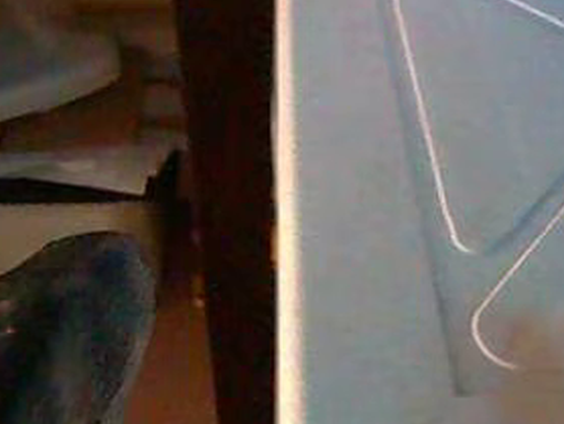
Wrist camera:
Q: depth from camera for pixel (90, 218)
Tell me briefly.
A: The camera sees pixel (90, 218) at a depth of 34.4 inches.
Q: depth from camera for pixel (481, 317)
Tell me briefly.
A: The camera sees pixel (481, 317) at a depth of 5.6 inches.
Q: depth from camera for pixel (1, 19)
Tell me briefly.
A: The camera sees pixel (1, 19) at a depth of 36.8 inches.
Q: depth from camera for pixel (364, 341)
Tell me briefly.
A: The camera sees pixel (364, 341) at a depth of 5.5 inches.
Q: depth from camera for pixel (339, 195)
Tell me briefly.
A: The camera sees pixel (339, 195) at a depth of 6.6 inches.
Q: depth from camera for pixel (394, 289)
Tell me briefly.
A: The camera sees pixel (394, 289) at a depth of 5.8 inches.
